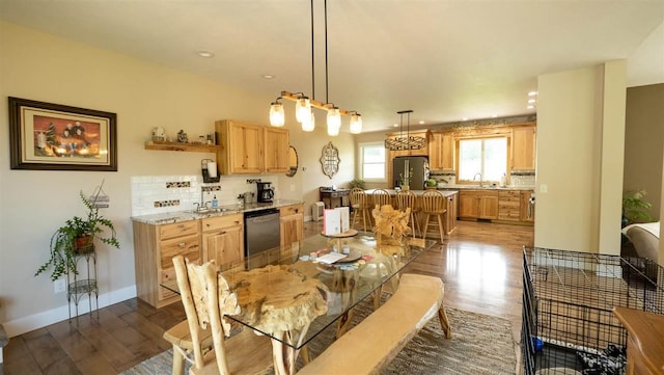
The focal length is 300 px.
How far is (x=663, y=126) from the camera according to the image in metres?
4.70

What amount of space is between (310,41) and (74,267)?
3007 mm

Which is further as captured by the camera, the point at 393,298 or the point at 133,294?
the point at 133,294

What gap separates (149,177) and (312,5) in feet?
8.47

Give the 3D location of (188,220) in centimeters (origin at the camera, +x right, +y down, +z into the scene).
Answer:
(-155, 36, 322)

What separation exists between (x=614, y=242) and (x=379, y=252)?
318 cm

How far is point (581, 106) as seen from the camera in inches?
149

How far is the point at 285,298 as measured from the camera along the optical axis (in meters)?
1.60

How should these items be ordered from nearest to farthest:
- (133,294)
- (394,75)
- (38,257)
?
(38,257)
(133,294)
(394,75)

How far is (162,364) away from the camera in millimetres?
2113

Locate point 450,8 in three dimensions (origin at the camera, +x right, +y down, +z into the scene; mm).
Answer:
(917, -1377, 2305)

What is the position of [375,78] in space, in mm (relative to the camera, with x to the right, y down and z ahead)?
(583, -1476, 4047)

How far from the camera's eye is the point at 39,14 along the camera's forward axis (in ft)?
7.71

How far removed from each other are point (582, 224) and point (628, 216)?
4.84 feet

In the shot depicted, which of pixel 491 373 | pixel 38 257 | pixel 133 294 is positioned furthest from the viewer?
pixel 133 294

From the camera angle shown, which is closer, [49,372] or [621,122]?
[49,372]

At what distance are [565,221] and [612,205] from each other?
0.52 meters

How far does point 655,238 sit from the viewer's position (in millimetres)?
3402

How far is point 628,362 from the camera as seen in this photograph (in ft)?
3.55

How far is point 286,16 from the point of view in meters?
2.40

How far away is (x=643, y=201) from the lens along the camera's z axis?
4.87 meters

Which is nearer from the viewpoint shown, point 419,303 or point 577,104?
point 419,303

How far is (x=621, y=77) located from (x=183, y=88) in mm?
5222
